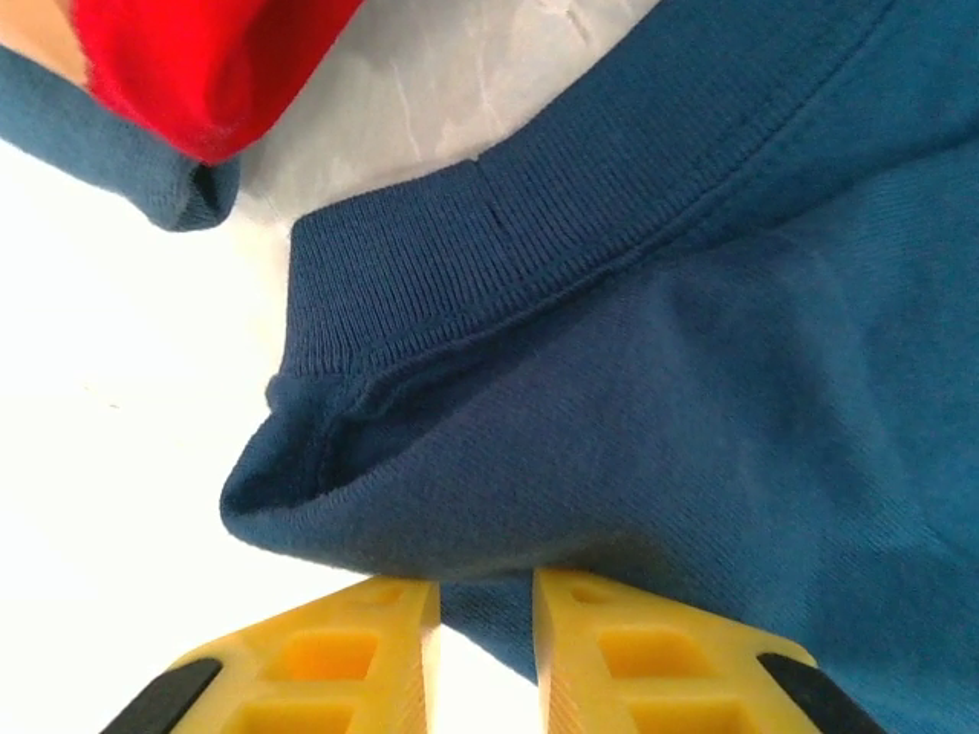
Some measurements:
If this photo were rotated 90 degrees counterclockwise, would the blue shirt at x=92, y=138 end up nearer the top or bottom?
Bottom
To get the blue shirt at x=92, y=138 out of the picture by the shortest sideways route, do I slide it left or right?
Left
